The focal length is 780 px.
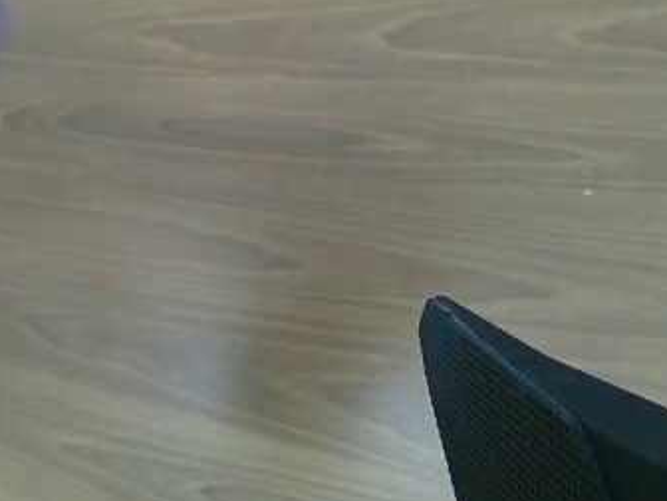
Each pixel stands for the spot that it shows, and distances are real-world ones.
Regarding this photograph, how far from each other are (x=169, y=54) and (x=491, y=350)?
46.1 centimetres

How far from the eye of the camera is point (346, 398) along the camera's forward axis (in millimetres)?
399

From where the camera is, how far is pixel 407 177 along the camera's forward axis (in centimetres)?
43.2

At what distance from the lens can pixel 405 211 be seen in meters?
0.426

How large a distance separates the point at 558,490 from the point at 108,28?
0.545 metres

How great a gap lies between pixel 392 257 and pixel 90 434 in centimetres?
20.0

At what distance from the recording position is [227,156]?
481 mm

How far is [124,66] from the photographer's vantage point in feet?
1.781

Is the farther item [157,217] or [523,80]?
[157,217]

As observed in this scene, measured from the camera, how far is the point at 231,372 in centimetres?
42.6

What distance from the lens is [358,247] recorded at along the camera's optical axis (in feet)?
1.403

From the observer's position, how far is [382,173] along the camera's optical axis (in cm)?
43.9

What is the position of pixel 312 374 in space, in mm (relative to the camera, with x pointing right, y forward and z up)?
(-12, 410, -64)

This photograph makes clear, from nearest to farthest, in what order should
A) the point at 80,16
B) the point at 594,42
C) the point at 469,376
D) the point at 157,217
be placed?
the point at 469,376, the point at 594,42, the point at 157,217, the point at 80,16

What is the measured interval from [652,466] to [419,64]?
1.316 feet

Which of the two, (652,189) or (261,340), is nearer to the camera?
(652,189)

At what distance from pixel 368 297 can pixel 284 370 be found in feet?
0.192

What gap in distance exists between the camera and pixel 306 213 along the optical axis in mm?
446

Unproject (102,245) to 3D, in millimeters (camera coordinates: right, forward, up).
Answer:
(-149, 489, 3)

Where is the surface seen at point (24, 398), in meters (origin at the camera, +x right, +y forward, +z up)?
(-0.191, 0.466, -0.092)

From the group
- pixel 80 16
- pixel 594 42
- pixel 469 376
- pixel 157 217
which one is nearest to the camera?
pixel 469 376

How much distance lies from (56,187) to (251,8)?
0.182 meters

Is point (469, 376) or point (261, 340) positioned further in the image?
point (261, 340)
